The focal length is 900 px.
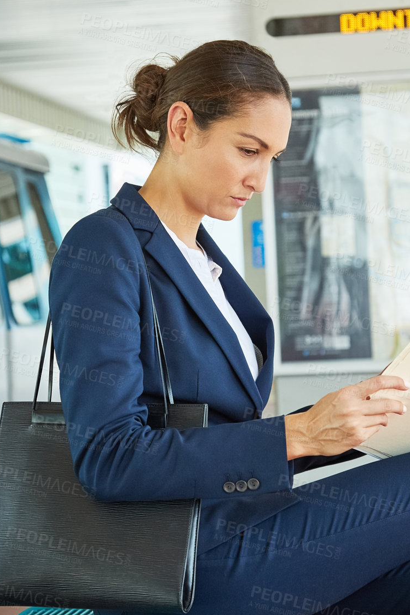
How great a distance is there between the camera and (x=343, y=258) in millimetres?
4580

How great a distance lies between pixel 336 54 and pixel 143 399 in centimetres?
355

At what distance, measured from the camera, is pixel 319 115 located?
14.9ft

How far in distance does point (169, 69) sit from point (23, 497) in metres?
0.80

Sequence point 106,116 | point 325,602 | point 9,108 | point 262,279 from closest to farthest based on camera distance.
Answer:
point 325,602 < point 262,279 < point 9,108 < point 106,116

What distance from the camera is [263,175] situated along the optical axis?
156 centimetres

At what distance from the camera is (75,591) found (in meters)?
1.26

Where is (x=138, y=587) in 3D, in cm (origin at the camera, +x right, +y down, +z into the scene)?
(-9, 38, 123)

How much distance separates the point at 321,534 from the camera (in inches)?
51.3

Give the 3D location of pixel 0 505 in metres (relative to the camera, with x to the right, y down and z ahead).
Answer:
(-0.29, 0.28, 1.31)

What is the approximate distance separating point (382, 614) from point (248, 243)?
181 inches

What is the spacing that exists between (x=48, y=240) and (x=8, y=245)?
719 mm

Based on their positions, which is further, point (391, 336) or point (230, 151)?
point (391, 336)

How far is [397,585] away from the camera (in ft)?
4.43

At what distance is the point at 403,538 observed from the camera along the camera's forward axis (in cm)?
130

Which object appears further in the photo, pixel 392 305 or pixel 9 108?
pixel 9 108

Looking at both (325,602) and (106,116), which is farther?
(106,116)

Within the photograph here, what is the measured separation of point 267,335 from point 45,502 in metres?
0.55

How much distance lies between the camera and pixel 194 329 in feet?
4.74

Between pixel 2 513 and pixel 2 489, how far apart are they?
3cm

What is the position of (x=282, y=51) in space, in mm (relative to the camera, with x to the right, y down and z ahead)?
(398, -1322, 4575)

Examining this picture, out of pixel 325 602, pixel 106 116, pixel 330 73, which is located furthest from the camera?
pixel 106 116

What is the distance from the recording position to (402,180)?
14.9ft
